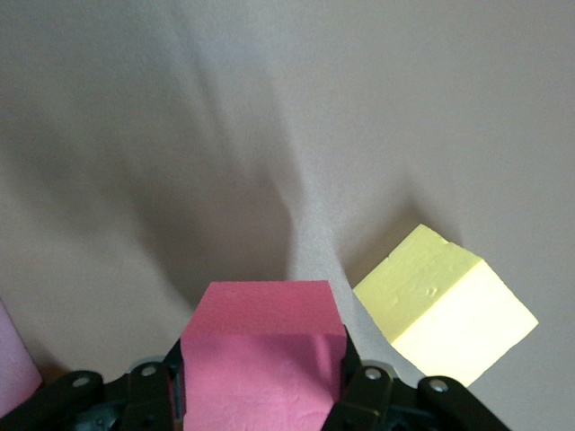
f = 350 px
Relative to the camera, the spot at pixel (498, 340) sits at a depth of 18 centimetres.
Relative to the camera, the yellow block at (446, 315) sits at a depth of 17 centimetres.
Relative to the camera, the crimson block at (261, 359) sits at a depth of 13 centimetres.
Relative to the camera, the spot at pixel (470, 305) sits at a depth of 17 centimetres.
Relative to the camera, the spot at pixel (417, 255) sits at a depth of 20 centimetres.
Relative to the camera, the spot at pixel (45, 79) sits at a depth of 17 centimetres.
